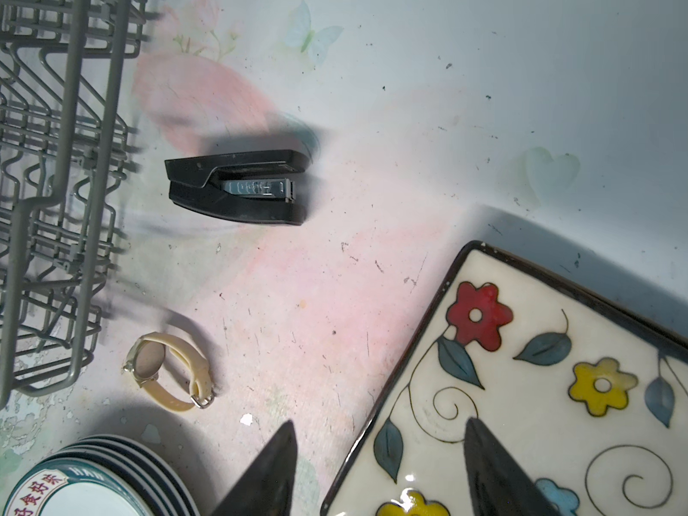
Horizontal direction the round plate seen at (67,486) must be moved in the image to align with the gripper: right.
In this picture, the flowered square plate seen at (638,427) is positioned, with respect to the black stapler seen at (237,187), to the right.
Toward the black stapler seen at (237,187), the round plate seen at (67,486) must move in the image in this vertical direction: up.
